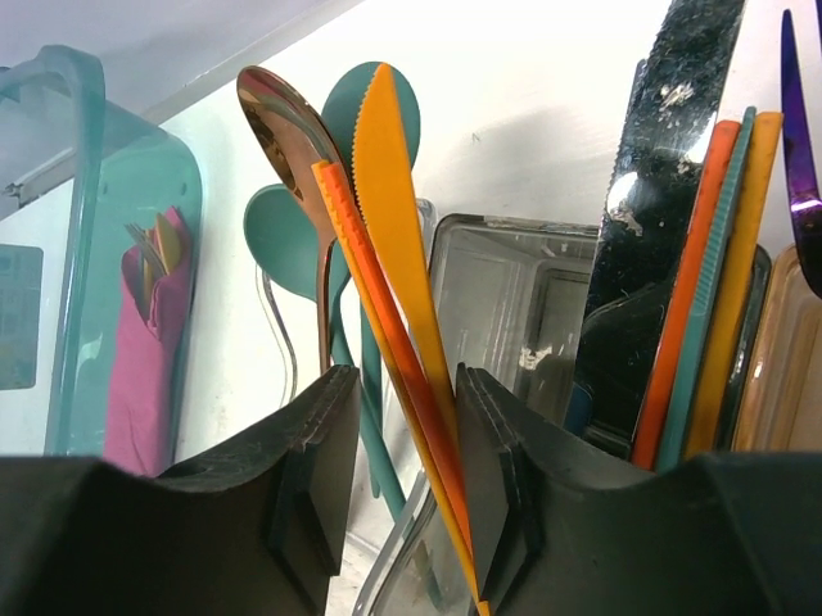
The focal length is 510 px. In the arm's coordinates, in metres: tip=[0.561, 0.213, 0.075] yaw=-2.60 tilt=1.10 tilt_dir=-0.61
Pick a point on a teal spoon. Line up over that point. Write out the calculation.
Teal spoon: at (341, 109)
Where the gripper would land: (501, 364)
Gap right in the image ≈ -0.001 m
Gap up in the image ≈ 0.070 m
Image right, in the arm's axes = (cos(yaw), sin(yaw)) = (cos(-2.60), sin(-2.60)) = (-0.857, -0.516)
Image up, in the arm's axes = (-sin(yaw), cos(yaw)) = (0.516, -0.857)
Move = gap right × image right + gap up × image up = -0.001 × (-0.857, -0.516) + 0.070 × (0.516, -0.857) = (0.037, -0.059) m
Goal = tip + move = (0.561, 0.213) + (0.037, -0.059) = (0.598, 0.154) m
Length of the move = √(0.037² + (-0.059)²) = 0.070 m
Lined up before moving (within 0.02 m)? 0.070 ≥ 0.02, so no
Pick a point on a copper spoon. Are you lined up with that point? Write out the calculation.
Copper spoon: at (296, 140)
Where the gripper would land: (501, 364)
Gap right in the image ≈ -0.008 m
Gap up in the image ≈ 0.061 m
Image right, in the arm's axes = (cos(yaw), sin(yaw)) = (cos(-2.60), sin(-2.60)) = (-0.857, -0.516)
Image up, in the arm's axes = (-sin(yaw), cos(yaw)) = (0.516, -0.857)
Move = gap right × image right + gap up × image up = -0.008 × (-0.857, -0.516) + 0.061 × (0.516, -0.857) = (0.038, -0.048) m
Goal = tip + move = (0.561, 0.213) + (0.038, -0.048) = (0.599, 0.165) m
Length of the move = √(0.038² + (-0.048)²) = 0.061 m
Lined up (within 0.02 m)? 0.061 ≥ 0.02, so no
